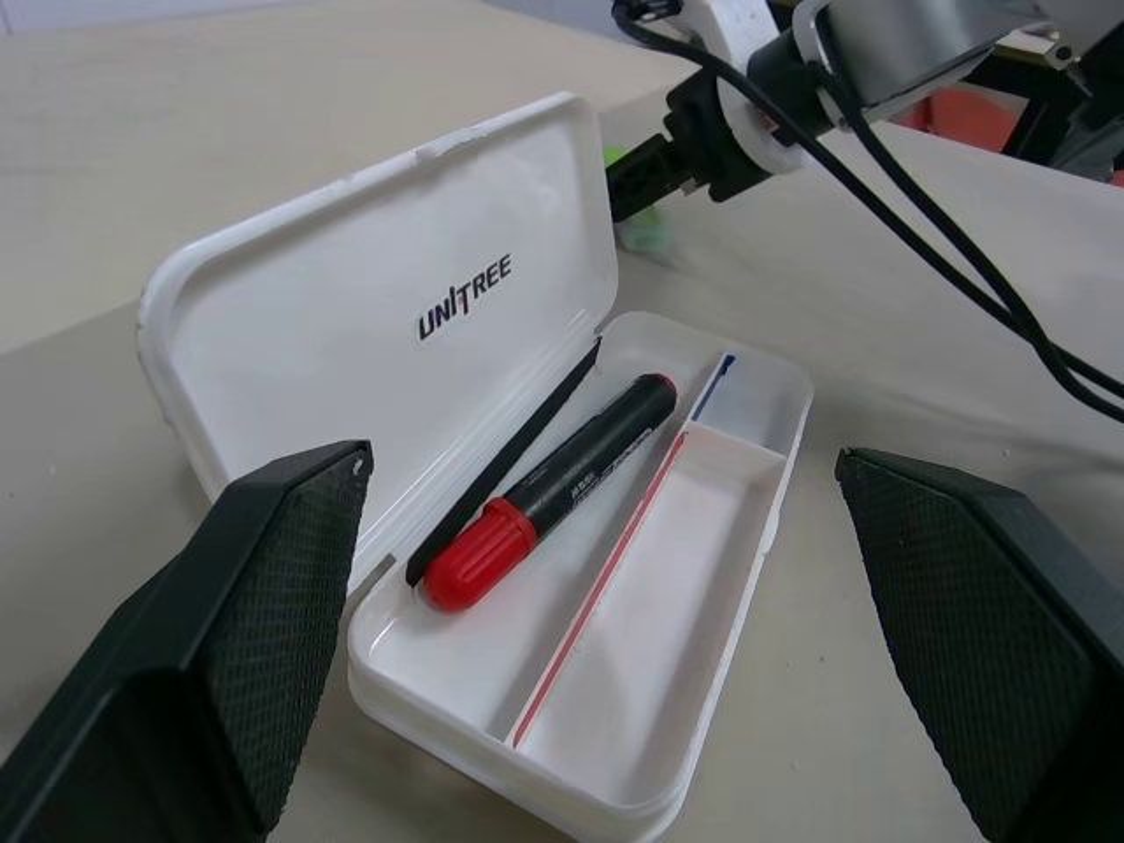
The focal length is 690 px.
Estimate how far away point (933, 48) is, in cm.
23.6
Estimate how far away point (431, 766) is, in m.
0.137
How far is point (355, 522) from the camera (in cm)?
10.1
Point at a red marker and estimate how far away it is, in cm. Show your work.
Position in the image: (517, 518)
Opposite edges: (532, 471), (570, 510)
Size in the image = sqrt((570 - 532)^2 + (510 - 471)^2) = 54 px
Real size: about 1.4 cm
Depth = focal length * real size / size in the image = 690 * 1.4 / 54 = 17.9 cm
